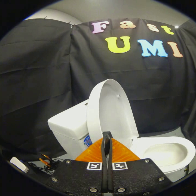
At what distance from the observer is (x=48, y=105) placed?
0.874m

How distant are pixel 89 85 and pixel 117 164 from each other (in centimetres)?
107.2

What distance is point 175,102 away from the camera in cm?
84.5

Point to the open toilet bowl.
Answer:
(167, 152)

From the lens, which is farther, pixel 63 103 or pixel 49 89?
pixel 63 103

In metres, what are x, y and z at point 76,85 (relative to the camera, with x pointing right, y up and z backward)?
(-0.276, 0.184, -1.099)

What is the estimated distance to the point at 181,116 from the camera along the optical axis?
2.775 ft

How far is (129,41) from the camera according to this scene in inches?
34.76

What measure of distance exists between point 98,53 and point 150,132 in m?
1.408

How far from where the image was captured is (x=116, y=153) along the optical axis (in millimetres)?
87

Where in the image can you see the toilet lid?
(109, 111)

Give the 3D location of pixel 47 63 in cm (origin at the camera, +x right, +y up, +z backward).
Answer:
(-59.0, 44.3, -82.5)

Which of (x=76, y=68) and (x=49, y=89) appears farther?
(x=76, y=68)

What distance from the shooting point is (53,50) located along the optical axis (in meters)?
0.851

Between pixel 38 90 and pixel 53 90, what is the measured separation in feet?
0.625

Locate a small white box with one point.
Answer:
[19, 164]

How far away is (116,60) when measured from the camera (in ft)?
3.175

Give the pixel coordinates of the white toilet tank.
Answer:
(68, 126)

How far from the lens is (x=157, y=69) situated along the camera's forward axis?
2.800 ft

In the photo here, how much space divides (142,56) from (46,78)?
1150 mm
